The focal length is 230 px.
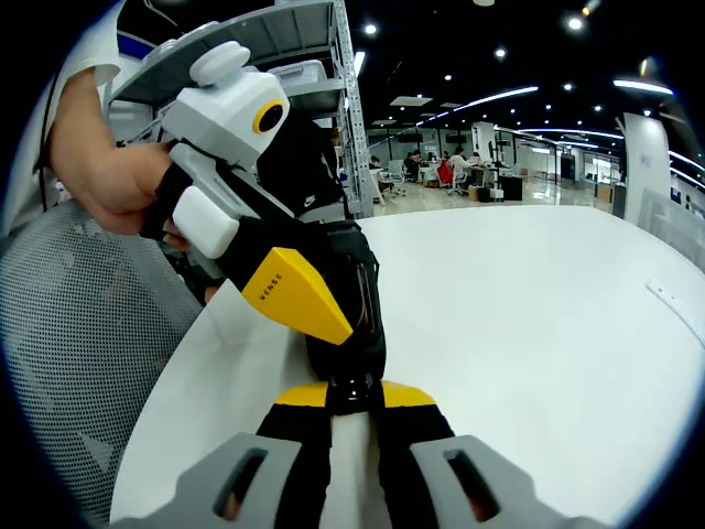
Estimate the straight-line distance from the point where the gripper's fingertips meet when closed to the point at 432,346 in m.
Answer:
0.06

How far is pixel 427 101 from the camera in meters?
4.21

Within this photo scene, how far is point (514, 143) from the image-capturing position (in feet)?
14.02

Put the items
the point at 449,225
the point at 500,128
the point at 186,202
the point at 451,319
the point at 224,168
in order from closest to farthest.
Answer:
the point at 186,202, the point at 224,168, the point at 451,319, the point at 449,225, the point at 500,128

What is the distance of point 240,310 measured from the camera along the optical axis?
226mm

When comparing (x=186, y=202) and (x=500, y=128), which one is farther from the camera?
(x=500, y=128)

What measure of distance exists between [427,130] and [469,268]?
252.25 inches

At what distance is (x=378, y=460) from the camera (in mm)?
85

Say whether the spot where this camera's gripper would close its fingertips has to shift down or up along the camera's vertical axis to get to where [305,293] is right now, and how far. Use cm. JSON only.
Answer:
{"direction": "up", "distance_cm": 5.3}

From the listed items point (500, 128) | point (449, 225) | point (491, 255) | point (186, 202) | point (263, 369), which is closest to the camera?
point (186, 202)

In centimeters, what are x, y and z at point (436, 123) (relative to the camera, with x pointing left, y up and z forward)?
(-211.4, 392.6, 502.6)

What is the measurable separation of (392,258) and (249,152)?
0.692ft

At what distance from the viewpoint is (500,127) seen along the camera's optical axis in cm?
433.7

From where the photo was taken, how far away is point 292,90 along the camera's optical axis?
0.70m

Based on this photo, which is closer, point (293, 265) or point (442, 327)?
point (293, 265)

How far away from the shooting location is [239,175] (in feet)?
0.46

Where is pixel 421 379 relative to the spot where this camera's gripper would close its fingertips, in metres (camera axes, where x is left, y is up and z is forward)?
(-0.035, -0.004, 0.002)

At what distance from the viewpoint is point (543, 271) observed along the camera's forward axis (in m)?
0.21

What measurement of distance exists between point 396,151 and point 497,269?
6.05 m

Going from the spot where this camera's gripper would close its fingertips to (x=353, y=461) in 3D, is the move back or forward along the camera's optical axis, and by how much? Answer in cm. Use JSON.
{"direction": "back", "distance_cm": 4.0}

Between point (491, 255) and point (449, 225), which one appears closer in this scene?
point (491, 255)

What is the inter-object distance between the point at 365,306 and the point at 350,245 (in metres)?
0.03

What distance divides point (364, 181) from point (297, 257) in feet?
2.84

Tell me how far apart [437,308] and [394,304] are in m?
0.04

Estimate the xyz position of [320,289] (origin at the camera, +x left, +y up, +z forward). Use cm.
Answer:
(1.6, -0.7, 9.9)

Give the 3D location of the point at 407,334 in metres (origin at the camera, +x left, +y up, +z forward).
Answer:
(-0.037, -0.047, 0.167)

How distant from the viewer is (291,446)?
0.177ft
